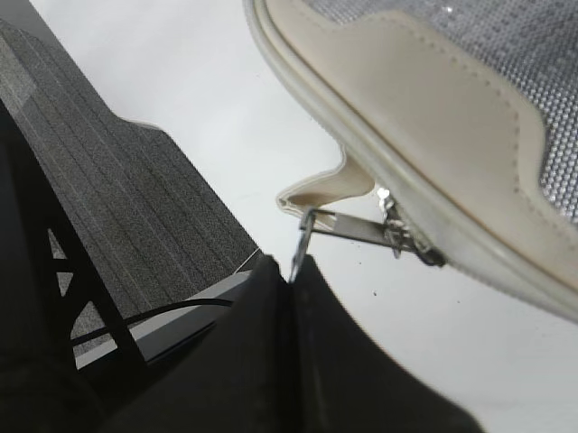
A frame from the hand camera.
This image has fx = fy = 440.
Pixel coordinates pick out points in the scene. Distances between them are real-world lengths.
(1) How far off is the spot at (x=324, y=316) from the spot at (x=416, y=331)?
Solution: Approx. 16.6 centimetres
(2) Which has the lower depth value, the spot at (x=61, y=335) or the spot at (x=416, y=331)?
Solution: The spot at (x=416, y=331)
(3) At what distance from the camera does the spot at (x=11, y=176) appear?
Solution: Approx. 40.1 centimetres
(4) What's the straight distance from the spot at (x=481, y=405) over to the spot at (x=11, y=176)?
Solution: Approx. 40.8 centimetres
(5) does the spot at (x=269, y=124) sit further than 70 centimetres away from the lens
Solution: Nope
(6) From the spot at (x=61, y=335), how far is the spot at (x=269, y=124)?
Solution: Approx. 28.8 centimetres
(7) Depth comparison between the spot at (x=13, y=140) and the spot at (x=324, y=316): which is farther?
Solution: The spot at (x=13, y=140)
